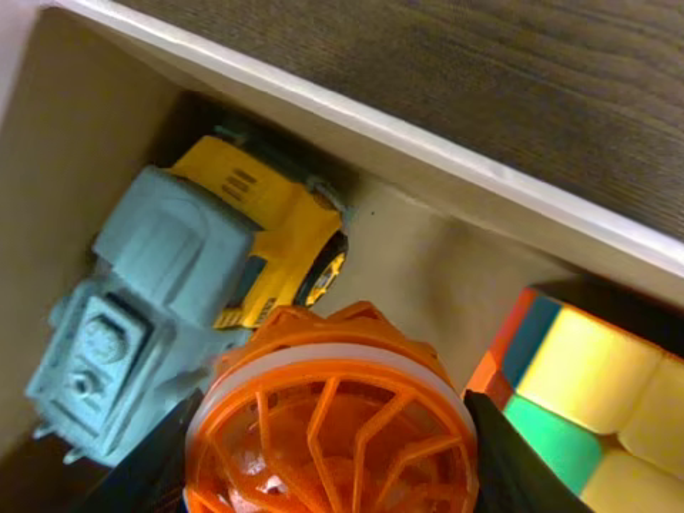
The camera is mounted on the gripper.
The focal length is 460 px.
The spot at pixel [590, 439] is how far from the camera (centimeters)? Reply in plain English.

From the viewpoint of this photo, the spot at pixel [590, 439] is 11.9 cm away.

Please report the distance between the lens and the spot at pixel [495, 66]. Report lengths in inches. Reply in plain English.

The z-distance from the camera to the spot at pixel [495, 66] is 6.6 in.

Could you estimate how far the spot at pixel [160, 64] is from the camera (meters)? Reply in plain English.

In camera coordinates, the spot at pixel [160, 64] has a depth of 0.117 m.

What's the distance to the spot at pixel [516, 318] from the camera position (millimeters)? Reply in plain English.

The spot at pixel [516, 318] appears at a camera distance of 150 mm.

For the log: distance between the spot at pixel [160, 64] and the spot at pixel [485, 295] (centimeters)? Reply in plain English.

From the spot at pixel [160, 64] to the spot at pixel [485, 295] it is 12.7 cm.

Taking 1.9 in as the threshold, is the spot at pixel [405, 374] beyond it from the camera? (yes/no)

yes

